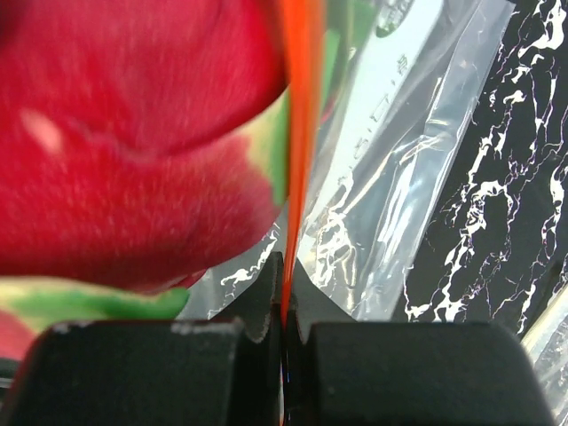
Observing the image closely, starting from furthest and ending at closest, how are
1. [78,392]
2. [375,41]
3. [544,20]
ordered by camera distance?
1. [544,20]
2. [375,41]
3. [78,392]

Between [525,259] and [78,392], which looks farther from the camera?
[525,259]

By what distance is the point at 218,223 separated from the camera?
9.9 centimetres

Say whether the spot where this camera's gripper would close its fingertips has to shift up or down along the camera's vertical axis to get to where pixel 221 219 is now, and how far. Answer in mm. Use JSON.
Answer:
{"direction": "up", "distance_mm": 19}

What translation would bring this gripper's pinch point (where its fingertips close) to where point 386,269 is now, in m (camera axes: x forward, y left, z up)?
(0.135, -0.083, -0.024)

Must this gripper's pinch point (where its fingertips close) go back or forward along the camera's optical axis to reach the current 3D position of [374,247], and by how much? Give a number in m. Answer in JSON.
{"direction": "forward", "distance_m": 0.125}

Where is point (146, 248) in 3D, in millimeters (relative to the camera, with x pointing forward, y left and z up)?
(89, 36, -8)

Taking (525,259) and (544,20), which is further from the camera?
(525,259)

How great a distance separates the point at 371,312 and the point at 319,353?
10.56 inches

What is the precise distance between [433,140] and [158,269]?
246mm

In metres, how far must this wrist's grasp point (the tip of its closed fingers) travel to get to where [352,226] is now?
0.129

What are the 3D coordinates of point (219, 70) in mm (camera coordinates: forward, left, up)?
(85, 17, 36)

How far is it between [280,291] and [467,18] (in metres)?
0.270

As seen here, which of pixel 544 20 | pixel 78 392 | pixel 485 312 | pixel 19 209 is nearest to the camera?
pixel 78 392

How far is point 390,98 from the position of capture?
0.259 metres

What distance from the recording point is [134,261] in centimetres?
8.9

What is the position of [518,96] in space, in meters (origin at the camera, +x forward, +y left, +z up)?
(0.288, -0.194, 0.101)

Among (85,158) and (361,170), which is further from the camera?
(361,170)

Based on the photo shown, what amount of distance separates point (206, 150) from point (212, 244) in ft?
0.094

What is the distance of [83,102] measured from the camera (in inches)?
2.91

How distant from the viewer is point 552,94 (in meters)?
0.298

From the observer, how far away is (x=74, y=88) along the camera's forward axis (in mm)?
73

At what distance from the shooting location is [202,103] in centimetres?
8.6

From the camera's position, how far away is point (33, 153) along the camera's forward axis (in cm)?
7.3

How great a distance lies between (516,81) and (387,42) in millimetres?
124

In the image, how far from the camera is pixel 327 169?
25.4 centimetres
